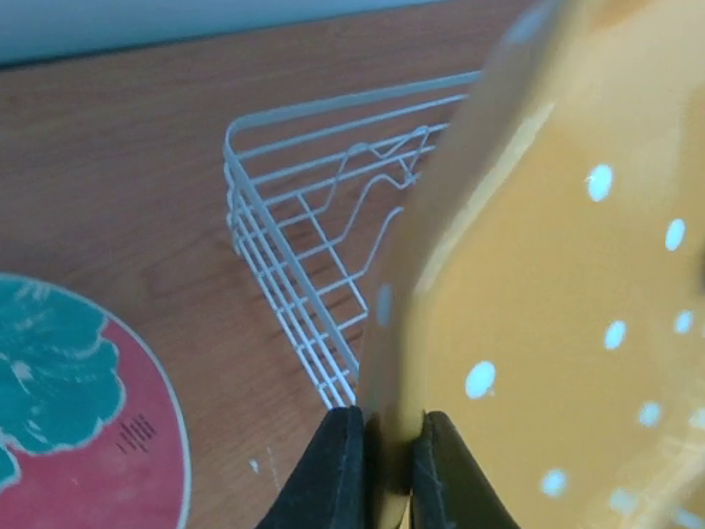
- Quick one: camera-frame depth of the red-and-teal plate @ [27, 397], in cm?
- Approx. 29.4 cm.
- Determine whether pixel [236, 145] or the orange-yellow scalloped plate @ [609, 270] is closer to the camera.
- The orange-yellow scalloped plate @ [609, 270].
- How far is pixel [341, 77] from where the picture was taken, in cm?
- Approx. 54.1 cm.
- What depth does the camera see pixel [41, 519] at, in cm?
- Approx. 27.7 cm.
